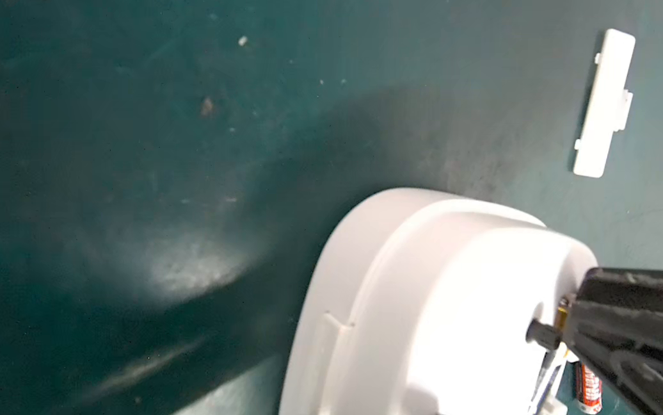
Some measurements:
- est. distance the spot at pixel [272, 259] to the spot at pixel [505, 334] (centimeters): 5.9
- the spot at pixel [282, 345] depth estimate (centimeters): 10.6
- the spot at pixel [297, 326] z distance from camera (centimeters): 10.7
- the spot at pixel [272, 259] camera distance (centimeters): 10.0
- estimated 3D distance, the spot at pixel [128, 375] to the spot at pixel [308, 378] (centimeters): 3.7
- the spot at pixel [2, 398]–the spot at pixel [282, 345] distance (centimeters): 5.2
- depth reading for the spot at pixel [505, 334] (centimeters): 10.2
